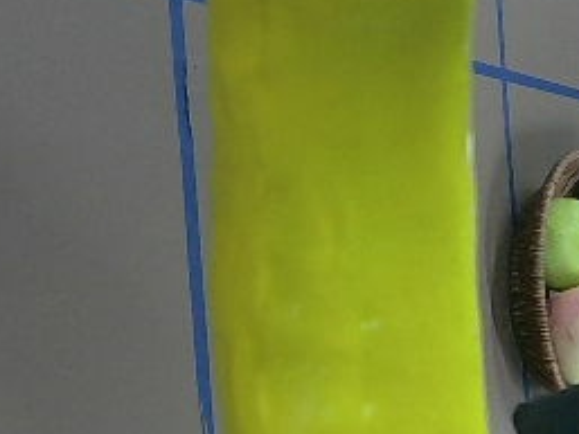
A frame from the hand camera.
How far away from the viewer does the spot at (x=420, y=111) sit in meters?

0.134 m.

Can you tell how far the spot at (x=147, y=178) is from the camera in meters?

Estimated at 0.497 m.

does the spot at (x=154, y=369) sit further than 0.2 m away from the lens

yes

Please give distance of the spot at (x=381, y=68) from the spot at (x=309, y=64). Report lengths in meters.

About 0.009 m apart.

Depth to the spot at (x=309, y=64), please. Report lengths in meters.

Maybe 0.132 m.

